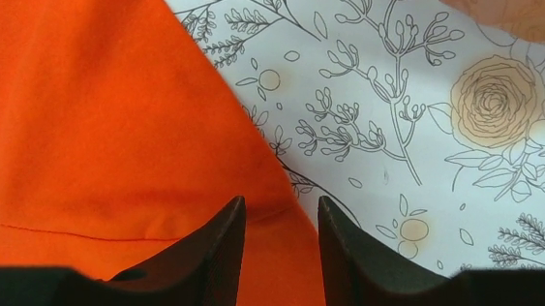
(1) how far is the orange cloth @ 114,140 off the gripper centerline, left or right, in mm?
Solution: With respect to the gripper tips, the lateral displacement of the orange cloth @ 114,140 is 73 mm left.
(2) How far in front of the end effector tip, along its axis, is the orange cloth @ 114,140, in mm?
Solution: To be level with the orange cloth @ 114,140, the gripper must still advance 31 mm.
